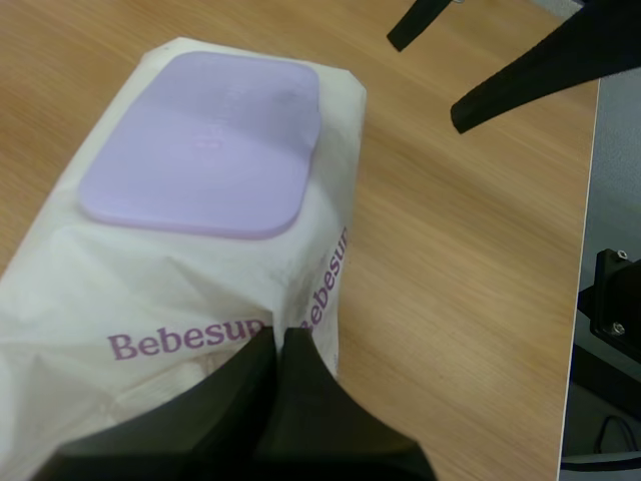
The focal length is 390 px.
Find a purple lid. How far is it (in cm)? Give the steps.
Position in the image: (207, 155)
Edges: (112, 133), (311, 155)
Apparent span = sqrt((311 - 112)^2 + (155 - 133)^2) = 200 px
True span ≈ 7.5 cm
Depth = focal length * true span / apparent span = 390 * 7.5 / 200 = 14.6 cm
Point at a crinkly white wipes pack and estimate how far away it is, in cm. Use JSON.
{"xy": [118, 316], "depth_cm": 11.7}
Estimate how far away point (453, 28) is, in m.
0.429
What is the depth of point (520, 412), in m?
0.212
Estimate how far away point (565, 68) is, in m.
0.116
